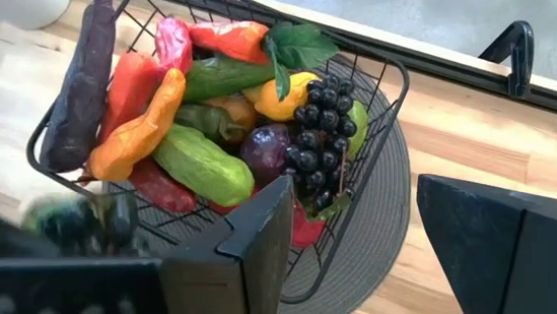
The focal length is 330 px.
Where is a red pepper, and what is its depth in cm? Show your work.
Pixel: (233, 39)
Opposite edges: (229, 22), (229, 56)
Apparent size = 56 - 22 = 34 px
Actual size: about 3.3 cm
Depth = focal length * actual size / apparent size = 330 * 3.3 / 34 = 32.0 cm
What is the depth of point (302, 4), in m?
1.382
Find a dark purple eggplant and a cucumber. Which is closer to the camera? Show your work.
Dark purple eggplant: at (75, 117), depth: about 27.7 cm
Cucumber: at (220, 75), depth: about 33.8 cm
Comparison: 27.7 < 33.8
Closer: dark purple eggplant
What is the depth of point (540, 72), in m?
1.295
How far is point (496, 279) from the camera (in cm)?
6.7
